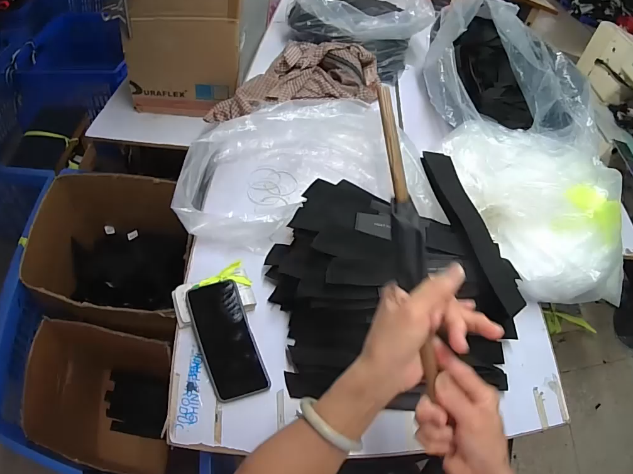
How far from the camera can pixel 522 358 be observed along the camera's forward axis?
54.4cm

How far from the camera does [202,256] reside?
23.98 inches

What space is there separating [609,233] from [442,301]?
1.595 feet

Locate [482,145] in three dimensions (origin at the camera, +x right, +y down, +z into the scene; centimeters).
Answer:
(28.5, -15.9, 61.3)

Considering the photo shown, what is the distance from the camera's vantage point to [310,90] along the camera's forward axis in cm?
83.2

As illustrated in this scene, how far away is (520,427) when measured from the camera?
47.8cm

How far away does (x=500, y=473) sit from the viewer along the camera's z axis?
269 millimetres

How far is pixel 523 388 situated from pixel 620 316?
1.25 m

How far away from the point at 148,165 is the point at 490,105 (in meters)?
0.91

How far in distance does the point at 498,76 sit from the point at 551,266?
0.55 m

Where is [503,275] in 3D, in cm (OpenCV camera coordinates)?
(27.2, 6.1, 52.1)

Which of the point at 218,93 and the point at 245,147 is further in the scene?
the point at 218,93

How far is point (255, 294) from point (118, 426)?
838mm

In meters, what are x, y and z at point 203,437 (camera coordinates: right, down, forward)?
(-0.162, 0.262, 0.446)

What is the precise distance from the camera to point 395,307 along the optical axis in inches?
11.90

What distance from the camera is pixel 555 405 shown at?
49.2cm

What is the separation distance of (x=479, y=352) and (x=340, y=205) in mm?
309

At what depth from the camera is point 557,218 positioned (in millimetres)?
551

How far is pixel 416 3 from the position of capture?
993 mm
